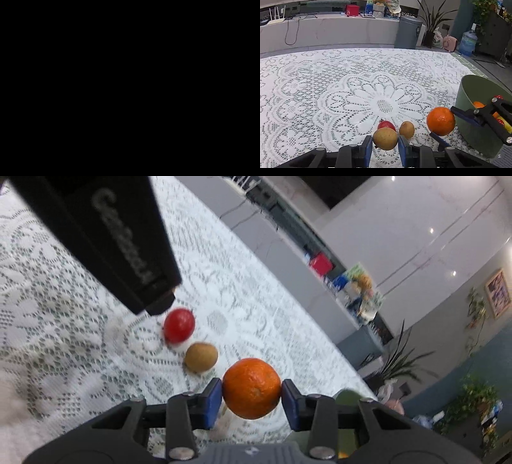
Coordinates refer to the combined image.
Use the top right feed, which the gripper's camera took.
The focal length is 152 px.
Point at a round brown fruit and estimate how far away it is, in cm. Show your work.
Position in the image: (385, 138)
Endpoints: (385, 127), (385, 150)
Size in pixels = 150 - 127 = 23 px
Physical size ≈ 2.3 cm
Depth = focal length * physical size / size in pixels = 152 * 2.3 / 23 = 15.2 cm
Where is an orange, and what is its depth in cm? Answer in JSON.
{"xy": [441, 121], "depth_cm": 20.2}
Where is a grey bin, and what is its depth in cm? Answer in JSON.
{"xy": [407, 32], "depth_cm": 150.2}
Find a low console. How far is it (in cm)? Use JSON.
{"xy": [314, 28], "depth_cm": 129.0}
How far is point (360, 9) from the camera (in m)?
1.573
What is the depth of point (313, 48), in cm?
137.1
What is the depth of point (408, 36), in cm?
153.0
